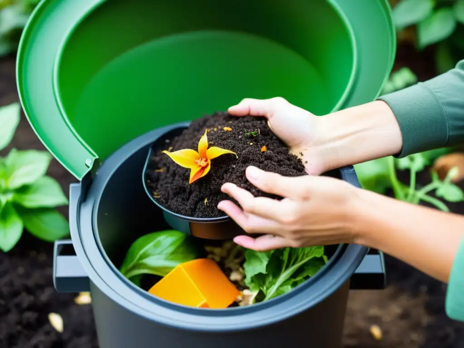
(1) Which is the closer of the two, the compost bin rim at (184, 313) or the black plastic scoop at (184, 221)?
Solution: the compost bin rim
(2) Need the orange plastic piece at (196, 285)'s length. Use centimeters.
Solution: 10.6 cm
